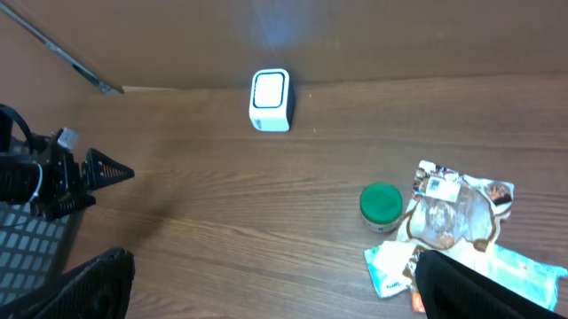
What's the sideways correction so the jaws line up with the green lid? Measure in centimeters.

right by 15.7

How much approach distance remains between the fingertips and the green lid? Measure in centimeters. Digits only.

31.7

